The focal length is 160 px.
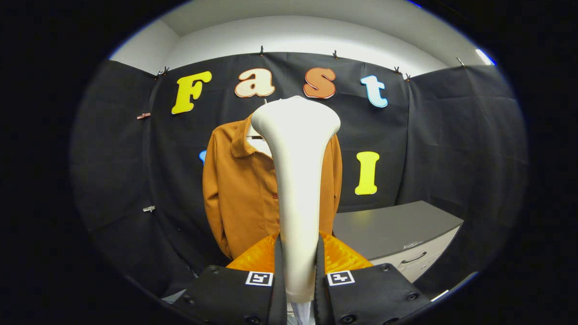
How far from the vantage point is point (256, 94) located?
83.2cm

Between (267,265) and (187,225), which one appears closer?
(267,265)

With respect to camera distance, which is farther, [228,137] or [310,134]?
[228,137]

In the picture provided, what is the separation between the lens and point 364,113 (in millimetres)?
895

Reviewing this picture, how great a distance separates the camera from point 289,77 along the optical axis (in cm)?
84.4

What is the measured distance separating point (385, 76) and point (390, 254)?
128.4cm

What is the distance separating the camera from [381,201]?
98.4 centimetres

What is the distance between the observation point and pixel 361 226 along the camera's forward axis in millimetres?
469

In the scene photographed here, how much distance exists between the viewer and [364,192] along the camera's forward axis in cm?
96.1

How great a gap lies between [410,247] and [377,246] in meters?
0.11

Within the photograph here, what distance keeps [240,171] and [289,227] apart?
37.9 cm

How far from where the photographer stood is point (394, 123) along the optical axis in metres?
0.91

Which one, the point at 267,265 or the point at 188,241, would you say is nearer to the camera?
the point at 267,265

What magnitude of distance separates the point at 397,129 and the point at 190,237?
1731mm

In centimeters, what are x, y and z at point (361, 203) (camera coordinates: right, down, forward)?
(49.1, 32.1, 97.0)

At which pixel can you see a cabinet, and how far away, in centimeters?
[399,237], 35.2 centimeters

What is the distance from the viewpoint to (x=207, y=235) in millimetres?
850

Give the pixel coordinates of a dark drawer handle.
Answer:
(416,258)

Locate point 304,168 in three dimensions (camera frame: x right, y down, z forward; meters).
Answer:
(0.011, 0.005, 0.114)
